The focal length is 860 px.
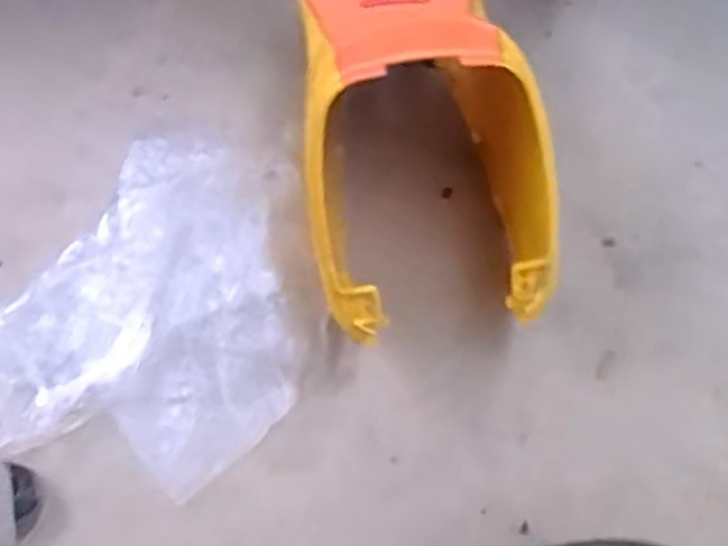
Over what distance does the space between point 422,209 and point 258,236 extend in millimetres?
213

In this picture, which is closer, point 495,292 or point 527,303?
point 527,303

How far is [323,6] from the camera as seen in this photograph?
3.604ft

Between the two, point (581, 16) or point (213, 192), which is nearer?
point (213, 192)

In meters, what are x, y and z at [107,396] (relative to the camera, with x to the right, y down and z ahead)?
(-0.294, 0.143, 1.045)

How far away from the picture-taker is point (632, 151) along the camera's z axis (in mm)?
1152

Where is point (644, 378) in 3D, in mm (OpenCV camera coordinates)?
(346, 131, 1026)

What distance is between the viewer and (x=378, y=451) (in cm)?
100.0

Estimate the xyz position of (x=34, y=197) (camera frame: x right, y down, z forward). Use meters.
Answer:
(-0.432, -0.100, 1.199)

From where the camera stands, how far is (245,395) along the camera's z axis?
3.374 ft

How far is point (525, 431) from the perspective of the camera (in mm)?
992

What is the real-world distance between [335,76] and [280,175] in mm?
282

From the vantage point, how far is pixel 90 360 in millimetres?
1053

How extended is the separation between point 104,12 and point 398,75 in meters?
0.504

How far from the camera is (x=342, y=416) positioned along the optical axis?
1.015 metres

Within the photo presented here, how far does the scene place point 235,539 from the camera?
0.966 meters

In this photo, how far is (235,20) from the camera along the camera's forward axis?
1290 mm

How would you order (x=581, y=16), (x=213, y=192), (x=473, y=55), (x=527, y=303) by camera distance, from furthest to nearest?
(x=581, y=16) > (x=213, y=192) > (x=527, y=303) > (x=473, y=55)

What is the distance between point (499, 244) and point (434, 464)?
0.303 meters

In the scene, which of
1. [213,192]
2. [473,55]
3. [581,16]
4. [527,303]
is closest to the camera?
[473,55]

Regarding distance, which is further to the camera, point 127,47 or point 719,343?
point 127,47

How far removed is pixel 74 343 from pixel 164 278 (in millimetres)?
127

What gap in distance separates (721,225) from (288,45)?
655mm
